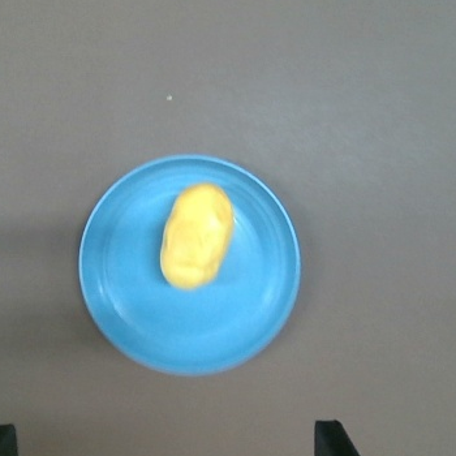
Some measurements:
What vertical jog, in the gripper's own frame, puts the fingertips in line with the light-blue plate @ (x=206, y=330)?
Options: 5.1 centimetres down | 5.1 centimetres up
5.1 centimetres down
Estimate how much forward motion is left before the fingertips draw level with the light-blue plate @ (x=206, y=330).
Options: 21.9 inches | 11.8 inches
11.8 inches
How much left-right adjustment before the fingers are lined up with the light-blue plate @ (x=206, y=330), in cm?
2.0 centimetres to the right
